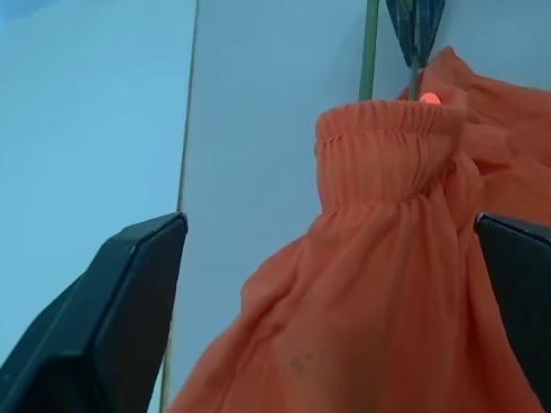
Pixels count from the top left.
> From the camera, how far is the surface at [513, 318] (cm)?
8.8
> From the camera, how far is the surface at [302, 291] (cm)?
15.7
> From the camera, how far is the surface at [453, 205] (cm)?
18.9
> From the camera, how far is the surface at [320, 225] (cm)?
16.7
> From the camera, how far is the surface at [319, 392] (cm)?
13.9
> From the camera, how far is the surface at [515, 321] (cm)?
8.7
> Tell me if the surface at [475, 155] is beyond 10 cm from the camera. Write 1 for yes and 0 for no.
1
> What is the distance between the surface at [513, 318] and the surface at [319, 392], measured point to point (cm)?
7.2
